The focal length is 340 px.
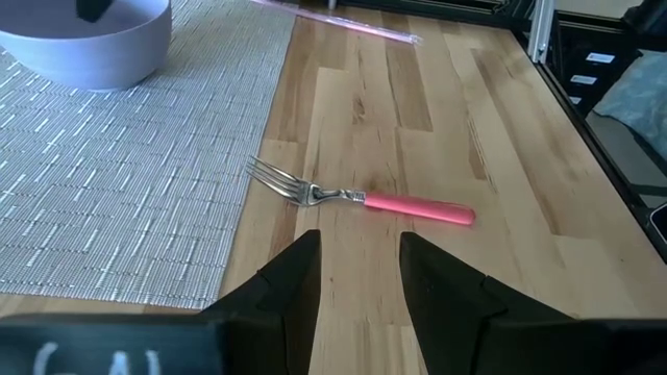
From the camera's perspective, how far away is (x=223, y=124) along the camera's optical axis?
1.096ft

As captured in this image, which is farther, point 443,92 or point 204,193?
point 443,92

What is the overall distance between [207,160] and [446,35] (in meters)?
0.43

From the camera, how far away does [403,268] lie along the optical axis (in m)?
0.10

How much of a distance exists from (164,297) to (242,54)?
317 millimetres

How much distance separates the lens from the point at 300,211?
27.6 centimetres

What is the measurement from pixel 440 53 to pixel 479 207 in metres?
0.29

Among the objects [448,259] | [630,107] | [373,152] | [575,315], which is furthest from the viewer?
[630,107]

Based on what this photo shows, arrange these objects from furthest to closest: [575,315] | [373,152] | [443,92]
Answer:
[443,92]
[373,152]
[575,315]

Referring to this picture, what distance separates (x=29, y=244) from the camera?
0.756 feet

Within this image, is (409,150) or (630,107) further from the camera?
(630,107)

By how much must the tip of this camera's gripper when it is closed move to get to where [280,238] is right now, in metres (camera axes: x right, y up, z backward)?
(-0.052, -0.016, -0.149)

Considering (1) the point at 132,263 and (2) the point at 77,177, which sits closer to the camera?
(1) the point at 132,263

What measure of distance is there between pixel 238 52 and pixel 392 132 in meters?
0.23

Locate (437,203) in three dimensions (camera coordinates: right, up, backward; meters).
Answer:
(0.086, -0.010, -0.287)

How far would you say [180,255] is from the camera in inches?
9.40

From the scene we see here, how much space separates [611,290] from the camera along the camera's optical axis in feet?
0.86

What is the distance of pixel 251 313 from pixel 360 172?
26.2cm

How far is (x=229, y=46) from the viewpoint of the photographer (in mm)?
432

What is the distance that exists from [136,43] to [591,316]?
17.57 inches

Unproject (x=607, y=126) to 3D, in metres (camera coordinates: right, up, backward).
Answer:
(1.721, 0.417, -2.119)

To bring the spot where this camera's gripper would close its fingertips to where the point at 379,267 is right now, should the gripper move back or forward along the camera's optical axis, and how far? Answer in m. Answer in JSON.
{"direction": "forward", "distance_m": 0.143}

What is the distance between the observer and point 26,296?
0.685 ft

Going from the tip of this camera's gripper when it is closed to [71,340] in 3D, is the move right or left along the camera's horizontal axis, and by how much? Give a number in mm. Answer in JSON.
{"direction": "left", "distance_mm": 37}

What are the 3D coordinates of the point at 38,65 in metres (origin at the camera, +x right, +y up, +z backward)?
(-0.266, 0.113, -0.298)

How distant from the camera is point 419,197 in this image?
11.87 inches

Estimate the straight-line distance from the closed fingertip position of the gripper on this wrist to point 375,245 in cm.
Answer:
15.8
